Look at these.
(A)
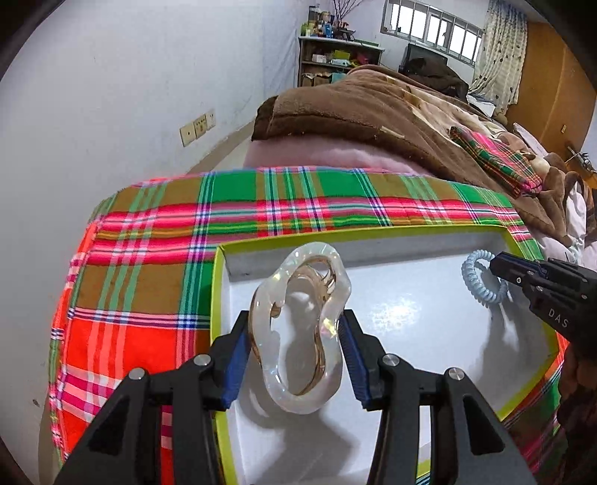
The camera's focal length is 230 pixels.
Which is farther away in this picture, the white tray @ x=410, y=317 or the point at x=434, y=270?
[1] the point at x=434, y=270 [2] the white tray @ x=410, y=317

[1] the point at x=434, y=270

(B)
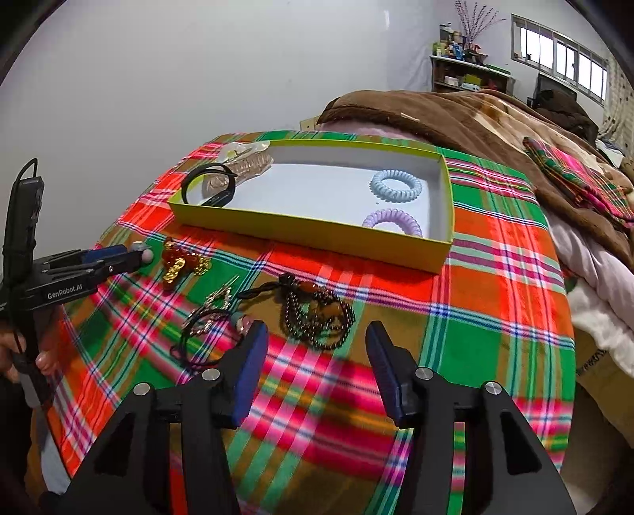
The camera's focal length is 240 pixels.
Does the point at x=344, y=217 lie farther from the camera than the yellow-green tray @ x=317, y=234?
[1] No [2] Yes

[2] Yes

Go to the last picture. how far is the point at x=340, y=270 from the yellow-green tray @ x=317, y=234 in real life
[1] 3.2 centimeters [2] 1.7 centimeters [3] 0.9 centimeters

[1] 3.2 centimeters

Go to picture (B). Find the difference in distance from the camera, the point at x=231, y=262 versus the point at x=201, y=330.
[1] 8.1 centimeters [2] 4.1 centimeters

[2] 4.1 centimeters

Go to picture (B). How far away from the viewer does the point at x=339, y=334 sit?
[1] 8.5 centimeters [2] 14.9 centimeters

[2] 14.9 centimeters

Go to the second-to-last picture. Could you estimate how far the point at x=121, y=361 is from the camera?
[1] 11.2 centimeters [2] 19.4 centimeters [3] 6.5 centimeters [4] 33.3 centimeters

[1] 11.2 centimeters

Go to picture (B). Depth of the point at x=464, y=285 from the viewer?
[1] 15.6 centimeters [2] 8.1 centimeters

[1] 15.6 centimeters

